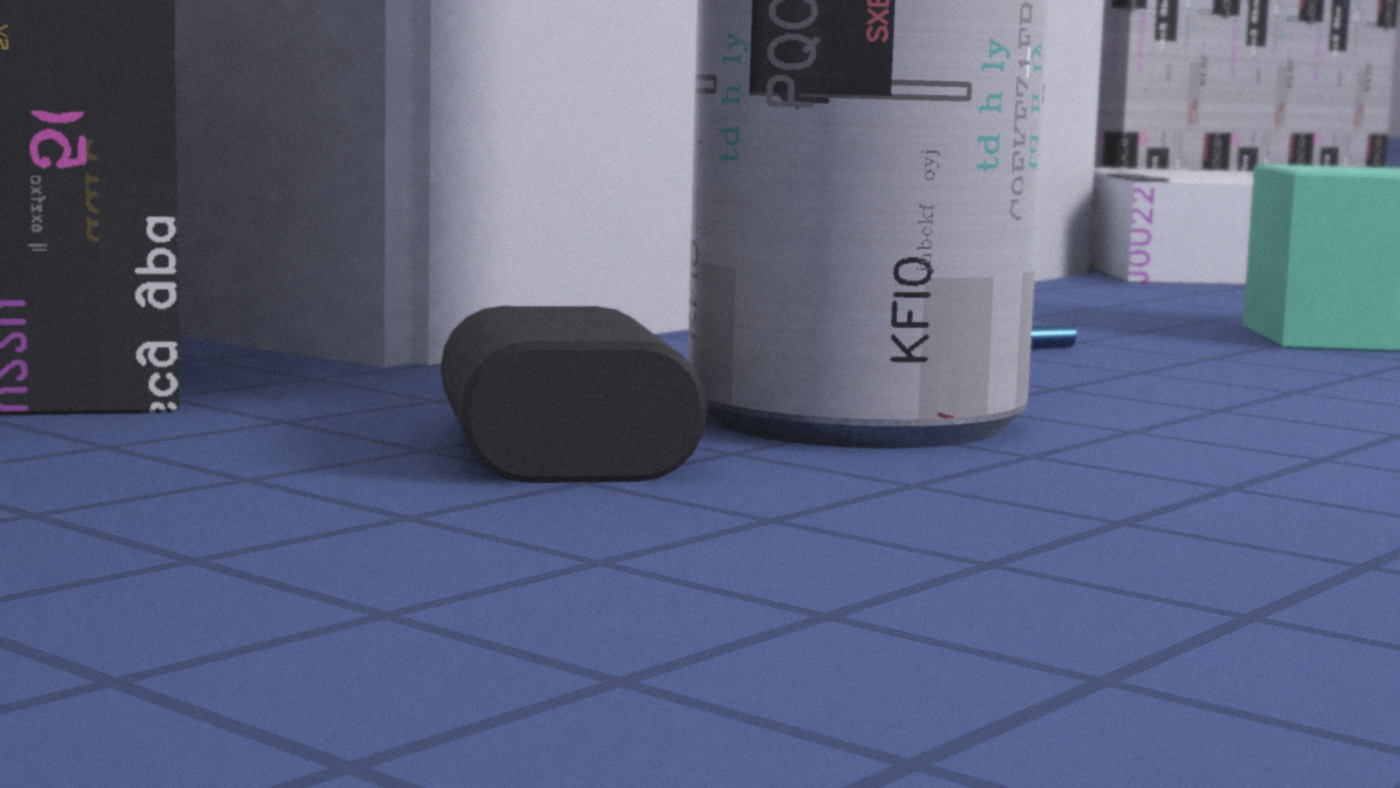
Looking through the camera, the charger at (571, 395) is about 257 mm away.
Taking depth into account, the charger at (571, 395) and pixel (685, 270) are 167 mm apart.
As far as I can tell, pixel (781, 589) is 208 mm from the camera.
Pixel (685, 270) appears at a camera distance of 421 mm.
Comparing how far pixel (1275, 26) and pixel (253, 7) are from the camera, the farther is pixel (1275, 26).
The camera sees pixel (184, 129) at a depth of 382 mm.
